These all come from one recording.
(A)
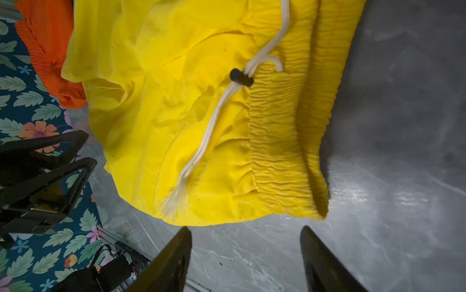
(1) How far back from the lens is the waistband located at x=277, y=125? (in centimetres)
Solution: 12.5cm
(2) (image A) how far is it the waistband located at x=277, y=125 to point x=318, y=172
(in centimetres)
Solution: 4.6cm
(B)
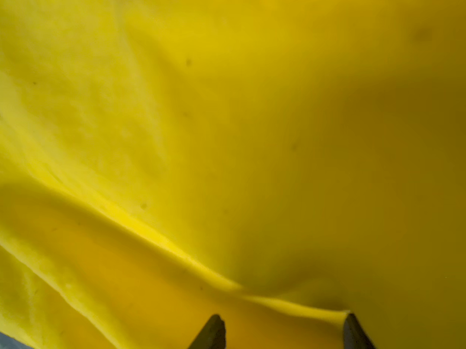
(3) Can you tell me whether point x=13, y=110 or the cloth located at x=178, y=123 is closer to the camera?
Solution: the cloth located at x=178, y=123
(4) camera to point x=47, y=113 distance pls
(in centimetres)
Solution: 13.7cm
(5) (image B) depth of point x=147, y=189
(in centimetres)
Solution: 11.8cm
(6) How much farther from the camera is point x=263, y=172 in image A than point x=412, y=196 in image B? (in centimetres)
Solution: 6.2cm
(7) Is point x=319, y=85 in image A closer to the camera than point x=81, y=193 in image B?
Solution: yes
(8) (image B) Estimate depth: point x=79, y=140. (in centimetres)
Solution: 13.1cm
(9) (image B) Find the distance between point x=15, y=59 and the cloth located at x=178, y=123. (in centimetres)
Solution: 9.0cm
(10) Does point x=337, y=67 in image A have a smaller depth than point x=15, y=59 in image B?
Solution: yes
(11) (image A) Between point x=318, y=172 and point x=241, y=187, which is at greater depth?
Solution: point x=241, y=187
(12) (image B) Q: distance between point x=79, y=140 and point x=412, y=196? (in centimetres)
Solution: 14.1cm
